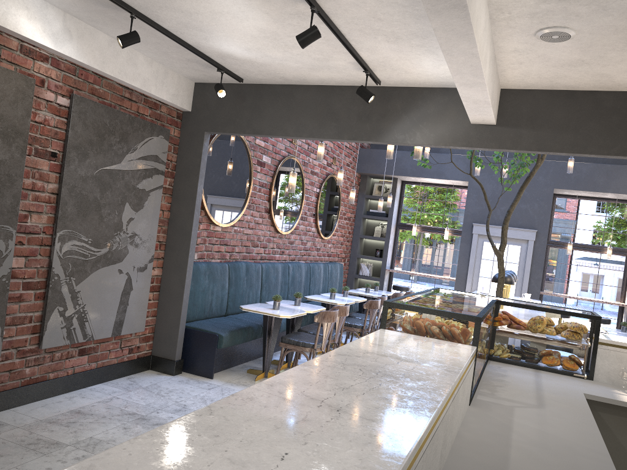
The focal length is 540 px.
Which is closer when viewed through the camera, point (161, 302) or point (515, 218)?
point (161, 302)

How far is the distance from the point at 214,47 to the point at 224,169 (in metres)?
2.21

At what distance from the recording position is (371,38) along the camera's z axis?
374cm

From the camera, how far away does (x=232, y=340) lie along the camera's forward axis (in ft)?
18.8

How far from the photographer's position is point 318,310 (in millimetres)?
6342

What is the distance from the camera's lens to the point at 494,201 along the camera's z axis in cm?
1013

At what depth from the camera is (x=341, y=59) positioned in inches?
168

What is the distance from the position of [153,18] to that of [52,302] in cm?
233

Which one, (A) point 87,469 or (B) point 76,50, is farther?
(B) point 76,50

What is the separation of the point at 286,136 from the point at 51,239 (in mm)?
2249

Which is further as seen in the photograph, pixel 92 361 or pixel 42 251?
pixel 92 361

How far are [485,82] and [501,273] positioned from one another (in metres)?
2.64

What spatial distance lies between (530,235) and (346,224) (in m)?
3.47

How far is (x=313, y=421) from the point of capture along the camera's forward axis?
51.9 inches

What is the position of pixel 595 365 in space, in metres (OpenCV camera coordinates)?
(1.96, 0.87, 3.78)

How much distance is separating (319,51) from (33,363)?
10.8 ft

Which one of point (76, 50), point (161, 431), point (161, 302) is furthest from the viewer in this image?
point (161, 302)

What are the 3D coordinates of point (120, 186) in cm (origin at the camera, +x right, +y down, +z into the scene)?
(-173, -48, 485)

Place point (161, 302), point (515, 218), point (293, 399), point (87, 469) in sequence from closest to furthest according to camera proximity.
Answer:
1. point (87, 469)
2. point (293, 399)
3. point (161, 302)
4. point (515, 218)

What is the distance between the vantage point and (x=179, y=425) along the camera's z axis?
46.5 inches

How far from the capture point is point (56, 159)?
423 centimetres

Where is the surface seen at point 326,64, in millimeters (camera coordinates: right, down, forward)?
(103, -1438, 4444)

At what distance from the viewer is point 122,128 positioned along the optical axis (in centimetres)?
479
